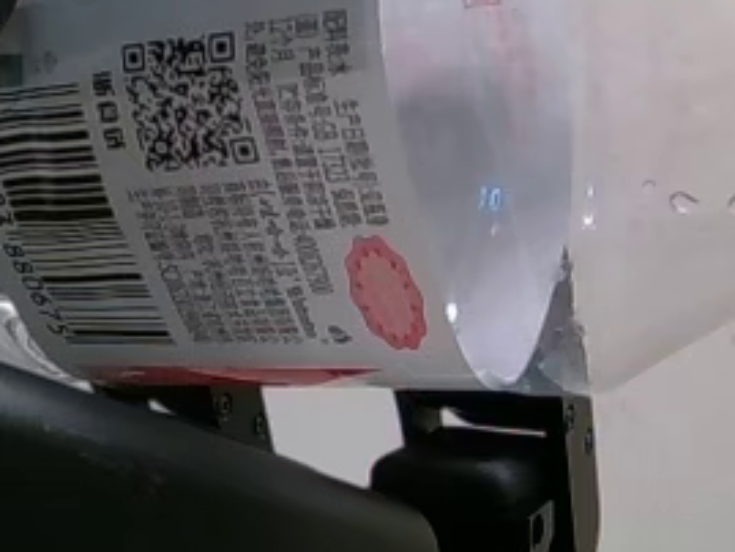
**Question:** In terms of distance from the camera, does the spot at pixel x=588, y=20 exceed the spot at pixel x=80, y=531? (yes/no)
**Answer:** yes

**Question:** Give the depth of the spot at pixel x=638, y=6 relative to the camera. [centimetres] Just the number.
**Answer:** 8.5

**Question:** How far do you reckon the spot at pixel x=143, y=534 is from the spot at pixel x=588, y=20? [centimetres] Just the number.
**Answer:** 5.1

**Question:** Can you tell me whether the spot at pixel x=17, y=487 or the spot at pixel x=416, y=53 is closer to the camera?
**Answer:** spot at pixel x=17, y=487

**Question:** What is the direct line distance between the spot at pixel x=638, y=6 and the spot at pixel x=444, y=9? [centimetres] Just the number.
**Answer:** 1.6

**Question:** Give me the depth of the spot at pixel x=143, y=534. [centimetres] Just the number.
**Answer:** 6.6

**Question:** What's the z-distance of the spot at pixel x=444, y=9 from the camera? [centimetres] Just the number.
**Answer:** 8.4

**Question:** The spot at pixel x=416, y=53 from the spot at pixel x=17, y=487, distance? [centimetres] Just the number.
**Answer:** 4.5

